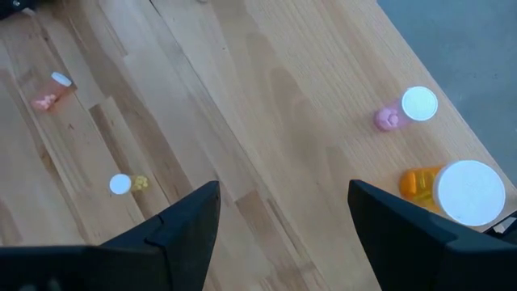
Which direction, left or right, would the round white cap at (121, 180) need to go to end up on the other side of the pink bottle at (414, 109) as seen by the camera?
right
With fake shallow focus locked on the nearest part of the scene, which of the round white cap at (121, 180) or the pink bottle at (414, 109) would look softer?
the round white cap
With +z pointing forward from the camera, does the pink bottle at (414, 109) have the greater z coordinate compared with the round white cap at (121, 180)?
no
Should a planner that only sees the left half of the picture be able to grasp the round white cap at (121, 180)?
yes
